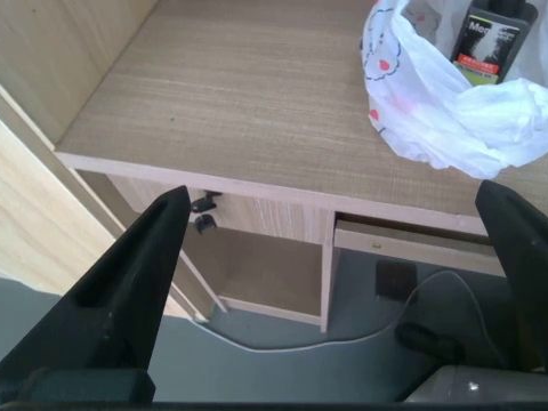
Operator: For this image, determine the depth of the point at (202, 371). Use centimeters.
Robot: 96.3
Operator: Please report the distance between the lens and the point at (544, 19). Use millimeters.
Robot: 420
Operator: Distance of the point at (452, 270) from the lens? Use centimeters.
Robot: 104.4
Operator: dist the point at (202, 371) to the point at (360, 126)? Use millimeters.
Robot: 801
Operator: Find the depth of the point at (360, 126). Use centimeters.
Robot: 41.9
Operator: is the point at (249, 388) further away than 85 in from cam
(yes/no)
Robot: no
